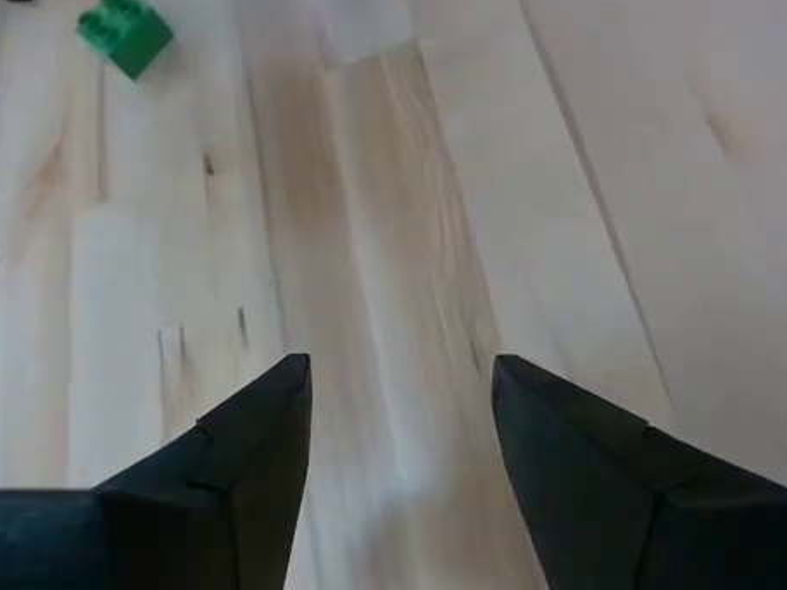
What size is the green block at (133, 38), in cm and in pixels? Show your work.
Physical span ~ 3.6 cm
Edge pixels: (97, 5), (154, 57)
Apparent span = sqrt((154 - 97)**2 + (57 - 5)**2) = 77 px
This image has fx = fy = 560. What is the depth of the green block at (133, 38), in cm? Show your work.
Distance = focal length * physical span / apparent span = 560 * 3.6 / 77 = 26.2 cm
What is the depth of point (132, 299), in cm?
23.7
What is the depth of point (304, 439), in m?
0.093
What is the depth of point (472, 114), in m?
0.220
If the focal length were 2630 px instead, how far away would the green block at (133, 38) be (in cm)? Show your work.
Distance = focal length * physical span / apparent span = 2630 * 3.6 / 77 = 123.0 cm
